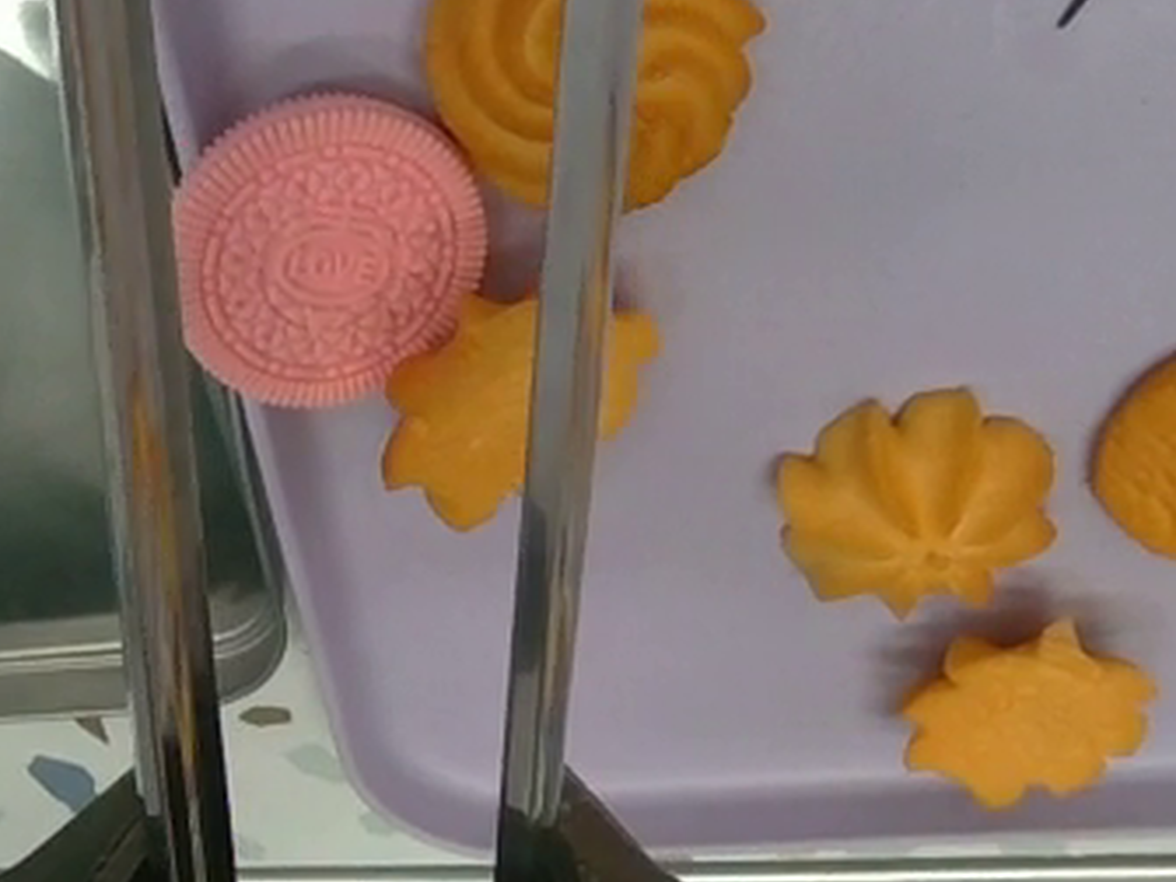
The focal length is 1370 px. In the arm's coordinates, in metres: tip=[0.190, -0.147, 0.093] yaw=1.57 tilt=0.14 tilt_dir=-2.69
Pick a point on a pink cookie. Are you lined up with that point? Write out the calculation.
Pink cookie: pixel (330, 215)
Going straight down, the gripper lands at: (396, 463)
Error right in the image ≈ -0.009 m
Error up in the image ≈ 0.032 m
Image right, in the arm's axes = (cos(yaw), sin(yaw)) = (cos(1.57), sin(1.57)) = (0.001, 1.000)
Image up, in the arm's axes = (-sin(yaw), cos(yaw)) = (-1.000, 0.001)
Move = error right × image right + error up × image up = -0.009 × (0.001, 1.000) + 0.032 × (-1.000, 0.001) = (-0.032, -0.009) m
Goal = tip + move = (0.190, -0.147) + (-0.032, -0.009) = (0.158, -0.156) m
Length of the move = √((-0.032)² + (-0.009)²) = 0.033 m
Lined up (within 0.02 m)? 0.033 ≥ 0.02, so no
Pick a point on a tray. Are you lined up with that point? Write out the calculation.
Tray: pixel (1009, 204)
Going straight down, the gripper lands at: (396, 463)
Error right in the image ≈ 0.082 m
Error up in the image ≈ 0.030 m
Image right, in the arm's axes = (cos(yaw), sin(yaw)) = (cos(1.57), sin(1.57)) = (0.001, 1.000)
Image up, in the arm's axes = (-sin(yaw), cos(yaw)) = (-1.000, 0.001)
Move = error right × image right + error up × image up = 0.082 × (0.001, 1.000) + 0.030 × (-1.000, 0.001) = (-0.030, 0.082) m
Goal = tip + move = (0.190, -0.147) + (-0.030, 0.082) = (0.160, -0.065) m
Length of the move = √((-0.030)² + 0.082²) = 0.087 m
Lined up (within 0.02 m)? 0.087 ≥ 0.02, so no
